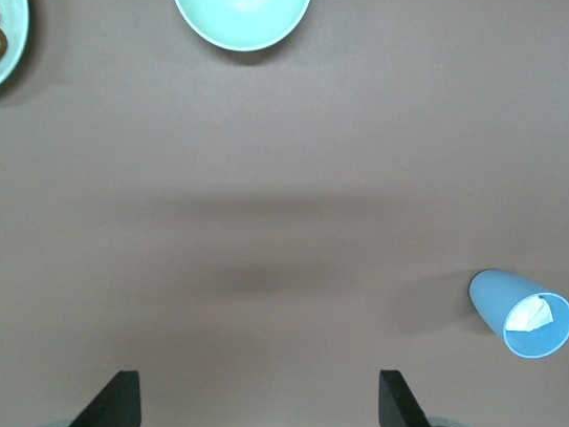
Euclidean distance to the sky-blue cup at (498,292) from fingertips: 41 centimetres.
